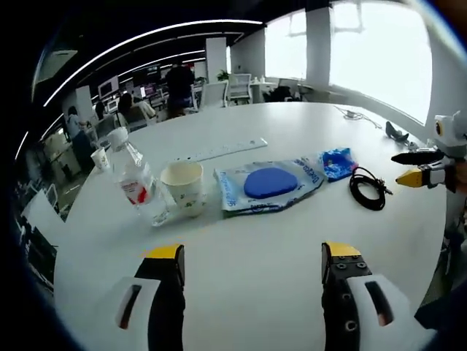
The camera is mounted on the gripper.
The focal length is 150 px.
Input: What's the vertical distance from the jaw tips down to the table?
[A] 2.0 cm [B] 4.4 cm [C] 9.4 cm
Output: C
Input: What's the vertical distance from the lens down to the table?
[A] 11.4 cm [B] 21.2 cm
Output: B
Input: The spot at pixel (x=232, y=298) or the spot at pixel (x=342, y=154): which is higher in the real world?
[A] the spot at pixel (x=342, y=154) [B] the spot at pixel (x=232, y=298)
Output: A
